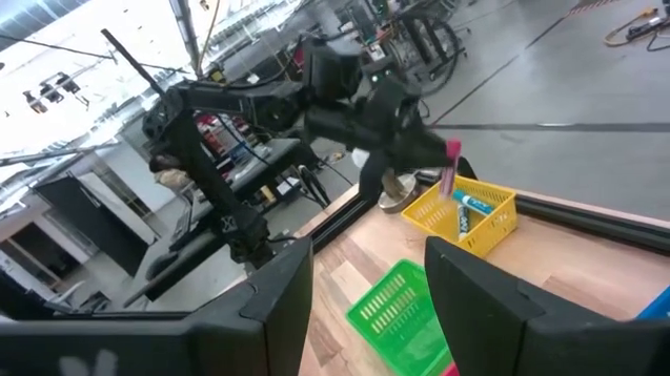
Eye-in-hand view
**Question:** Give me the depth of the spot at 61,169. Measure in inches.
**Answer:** Approximately 153.5 in.

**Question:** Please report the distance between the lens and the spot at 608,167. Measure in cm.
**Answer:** I'd say 162.2 cm.

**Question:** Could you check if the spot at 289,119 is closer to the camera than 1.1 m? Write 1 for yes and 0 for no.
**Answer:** 1

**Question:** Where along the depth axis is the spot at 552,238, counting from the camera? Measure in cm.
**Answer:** About 42.2 cm from the camera.

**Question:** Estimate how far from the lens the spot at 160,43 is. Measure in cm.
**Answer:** Its depth is about 365.8 cm.

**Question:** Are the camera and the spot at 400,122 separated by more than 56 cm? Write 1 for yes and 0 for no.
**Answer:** 0

